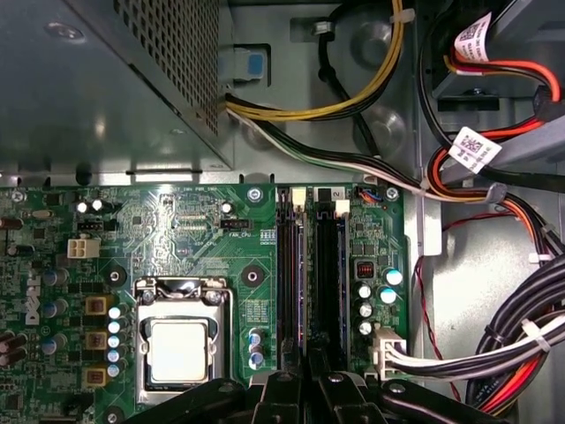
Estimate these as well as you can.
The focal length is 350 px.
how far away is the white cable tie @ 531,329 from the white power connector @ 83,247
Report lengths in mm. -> Estimated: 208mm.
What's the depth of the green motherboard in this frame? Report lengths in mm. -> The green motherboard sits about 186mm away.
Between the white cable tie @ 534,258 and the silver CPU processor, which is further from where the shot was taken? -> The silver CPU processor, it's more distant.
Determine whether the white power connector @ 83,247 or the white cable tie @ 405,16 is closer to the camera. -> Looks like the white cable tie.
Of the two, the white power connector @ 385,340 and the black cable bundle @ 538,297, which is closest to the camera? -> The black cable bundle.
